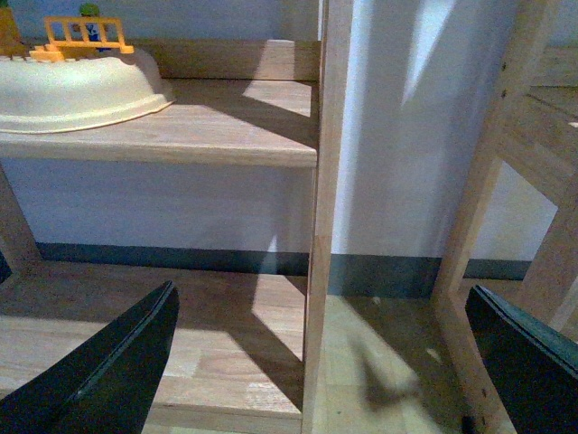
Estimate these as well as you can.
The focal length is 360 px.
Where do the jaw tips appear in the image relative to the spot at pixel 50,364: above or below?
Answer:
above
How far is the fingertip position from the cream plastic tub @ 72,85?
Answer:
33.4 cm
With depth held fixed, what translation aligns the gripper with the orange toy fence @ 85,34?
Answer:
22.5 cm to the left, 5.2 cm up
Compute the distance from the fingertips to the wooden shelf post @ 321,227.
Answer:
23.6 cm
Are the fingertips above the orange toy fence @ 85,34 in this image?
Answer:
no
